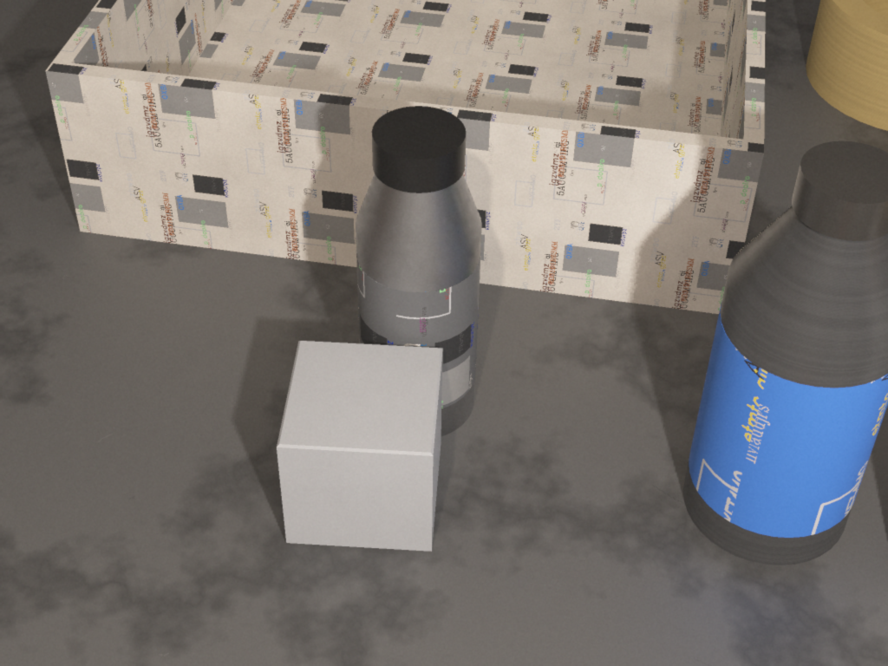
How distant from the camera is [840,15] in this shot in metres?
0.63

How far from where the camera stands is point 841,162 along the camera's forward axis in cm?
37.7

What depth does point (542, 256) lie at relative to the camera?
53.9cm

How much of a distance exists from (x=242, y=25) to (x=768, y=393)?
405 mm

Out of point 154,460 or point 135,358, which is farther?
point 135,358

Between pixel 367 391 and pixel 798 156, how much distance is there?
28.8 centimetres

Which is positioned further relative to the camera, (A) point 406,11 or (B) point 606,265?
(A) point 406,11

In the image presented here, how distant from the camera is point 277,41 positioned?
690 millimetres

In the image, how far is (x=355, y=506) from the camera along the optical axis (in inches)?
17.22

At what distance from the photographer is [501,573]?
445 millimetres

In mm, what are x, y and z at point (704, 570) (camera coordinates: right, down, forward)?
(88, 80, 448)

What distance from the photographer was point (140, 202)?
55.9cm

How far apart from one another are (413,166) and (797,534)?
6.87 inches

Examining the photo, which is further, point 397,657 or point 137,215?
point 137,215

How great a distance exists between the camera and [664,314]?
1.780 feet

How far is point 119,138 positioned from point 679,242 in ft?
0.75

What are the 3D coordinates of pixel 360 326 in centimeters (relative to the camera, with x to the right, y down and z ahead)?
(-3.0, -0.2, 47.2)
